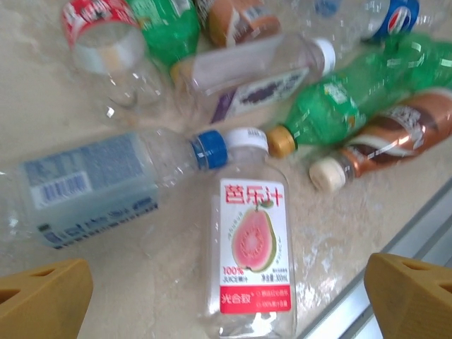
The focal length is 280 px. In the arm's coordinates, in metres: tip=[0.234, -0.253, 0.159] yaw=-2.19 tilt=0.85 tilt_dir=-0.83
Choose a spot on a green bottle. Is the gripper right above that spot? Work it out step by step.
Green bottle: pixel (168, 22)
Where the gripper would land: (183, 272)
Gap right in the picture ≈ -0.031 m
Gap up in the picture ≈ 0.220 m
Picture right, in the arm's axes = (cos(yaw), sin(yaw)) = (cos(-2.19), sin(-2.19)) = (-0.580, -0.814)
Picture up, in the arm's axes = (-sin(yaw), cos(yaw)) = (0.814, -0.580)
Move = gap right * picture right + gap up * picture up = -0.031 * (-0.580, -0.814) + 0.220 * (0.814, -0.580) = (0.197, -0.102) m
New position = tip + move = (0.234, -0.253) + (0.197, -0.102) = (0.431, -0.355) m
Distance to move = sqrt(0.197^2 + (-0.102)^2) = 0.222 m
Lined up (within 0.02 m)? 0.222 >= 0.02, so no
